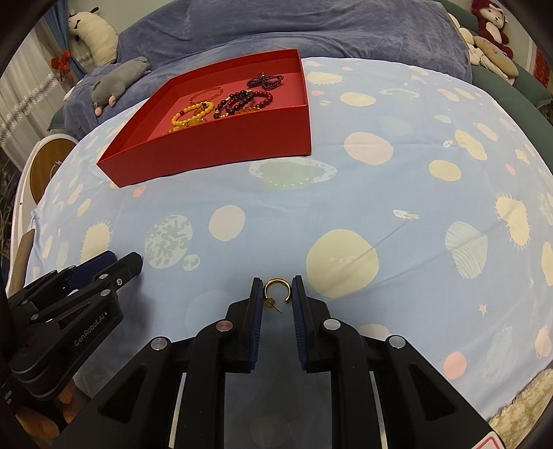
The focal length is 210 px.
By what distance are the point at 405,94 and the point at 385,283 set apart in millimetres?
291

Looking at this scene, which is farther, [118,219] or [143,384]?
[118,219]

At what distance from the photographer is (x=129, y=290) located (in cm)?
14.3

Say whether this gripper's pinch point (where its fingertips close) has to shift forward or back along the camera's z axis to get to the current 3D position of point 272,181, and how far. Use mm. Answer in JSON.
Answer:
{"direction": "forward", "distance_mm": 43}

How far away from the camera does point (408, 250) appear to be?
123 mm

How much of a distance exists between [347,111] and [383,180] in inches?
4.53

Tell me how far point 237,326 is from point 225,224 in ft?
0.313

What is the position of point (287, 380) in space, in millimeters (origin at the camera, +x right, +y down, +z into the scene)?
(5, 81, 98)

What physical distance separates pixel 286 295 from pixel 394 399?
88mm

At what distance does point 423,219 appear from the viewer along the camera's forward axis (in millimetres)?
131

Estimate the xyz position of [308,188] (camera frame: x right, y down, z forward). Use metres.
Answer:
(0.024, -0.035, 0.163)

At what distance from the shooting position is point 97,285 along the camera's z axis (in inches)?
3.53

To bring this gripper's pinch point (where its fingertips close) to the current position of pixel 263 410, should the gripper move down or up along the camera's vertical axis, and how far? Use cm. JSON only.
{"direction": "down", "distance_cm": 6.4}

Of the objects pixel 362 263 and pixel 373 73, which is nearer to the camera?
pixel 362 263

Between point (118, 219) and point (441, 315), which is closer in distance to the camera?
point (441, 315)

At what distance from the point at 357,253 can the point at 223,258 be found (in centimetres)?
9.0

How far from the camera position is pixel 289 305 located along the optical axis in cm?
12.1

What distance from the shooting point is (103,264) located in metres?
0.143

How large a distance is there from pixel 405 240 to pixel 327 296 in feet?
0.217

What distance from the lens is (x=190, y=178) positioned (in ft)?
0.633

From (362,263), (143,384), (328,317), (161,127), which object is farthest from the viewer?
(161,127)

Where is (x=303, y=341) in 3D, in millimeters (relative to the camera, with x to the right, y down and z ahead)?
(9, 40, 71)

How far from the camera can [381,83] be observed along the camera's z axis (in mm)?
248

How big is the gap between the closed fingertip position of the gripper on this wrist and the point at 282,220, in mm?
50

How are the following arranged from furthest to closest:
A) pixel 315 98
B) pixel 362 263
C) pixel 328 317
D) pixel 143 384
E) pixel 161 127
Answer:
pixel 161 127 → pixel 315 98 → pixel 362 263 → pixel 328 317 → pixel 143 384

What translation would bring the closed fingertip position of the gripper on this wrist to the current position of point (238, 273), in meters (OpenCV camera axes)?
(-0.026, -0.010, 0.008)

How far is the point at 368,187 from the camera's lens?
0.154 m
